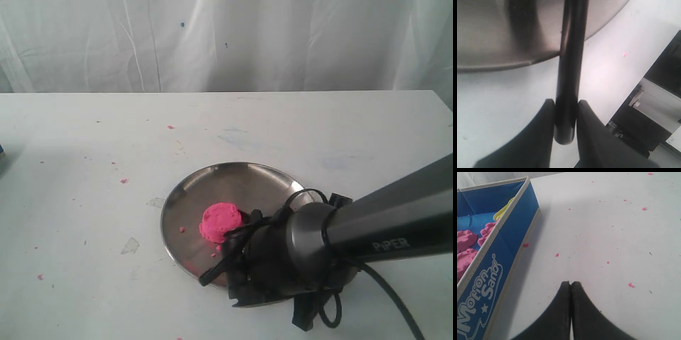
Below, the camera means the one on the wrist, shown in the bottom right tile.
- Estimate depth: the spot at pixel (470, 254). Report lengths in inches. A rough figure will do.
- 14 inches
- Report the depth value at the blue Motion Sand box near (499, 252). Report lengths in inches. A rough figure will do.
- 11 inches
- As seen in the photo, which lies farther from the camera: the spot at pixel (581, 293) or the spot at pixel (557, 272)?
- the spot at pixel (557, 272)
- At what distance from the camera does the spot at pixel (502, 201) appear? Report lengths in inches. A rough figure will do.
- 19 inches
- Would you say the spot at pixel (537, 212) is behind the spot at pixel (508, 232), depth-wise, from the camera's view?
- yep
